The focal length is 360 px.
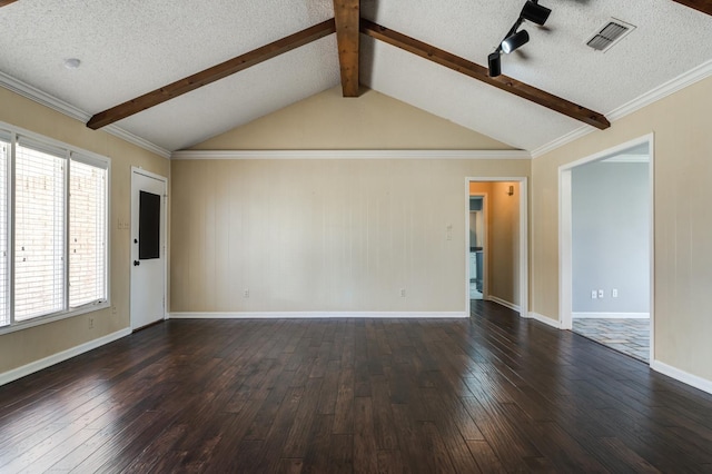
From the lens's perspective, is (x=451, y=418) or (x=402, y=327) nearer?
(x=451, y=418)

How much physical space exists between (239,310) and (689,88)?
589 cm

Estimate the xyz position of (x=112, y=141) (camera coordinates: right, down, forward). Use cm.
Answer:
(-299, -117, 440)

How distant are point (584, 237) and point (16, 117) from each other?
7.19 metres

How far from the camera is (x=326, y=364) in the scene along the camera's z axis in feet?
11.4

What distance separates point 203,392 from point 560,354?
3525mm

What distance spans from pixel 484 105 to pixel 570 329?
327 cm

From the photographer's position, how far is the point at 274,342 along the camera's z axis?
14.1ft

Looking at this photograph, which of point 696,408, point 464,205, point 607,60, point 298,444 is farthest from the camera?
point 464,205

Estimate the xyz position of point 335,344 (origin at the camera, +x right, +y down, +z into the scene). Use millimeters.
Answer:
(-240, 1252, 4172)

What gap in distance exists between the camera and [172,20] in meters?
3.13

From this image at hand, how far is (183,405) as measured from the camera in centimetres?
260

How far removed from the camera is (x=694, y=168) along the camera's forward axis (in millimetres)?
3012

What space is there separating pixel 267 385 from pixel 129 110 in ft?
10.9

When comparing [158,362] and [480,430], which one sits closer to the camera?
[480,430]

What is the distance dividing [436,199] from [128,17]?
4366 mm

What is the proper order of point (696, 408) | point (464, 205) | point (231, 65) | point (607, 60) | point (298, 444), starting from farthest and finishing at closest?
point (464, 205) > point (231, 65) > point (607, 60) > point (696, 408) > point (298, 444)

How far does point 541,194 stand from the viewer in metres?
5.47

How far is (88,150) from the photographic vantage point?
13.1 feet

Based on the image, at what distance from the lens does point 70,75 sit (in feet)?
10.7

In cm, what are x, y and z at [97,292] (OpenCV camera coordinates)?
(-298, 64, 412)

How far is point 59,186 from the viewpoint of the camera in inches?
142

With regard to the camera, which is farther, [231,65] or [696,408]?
[231,65]
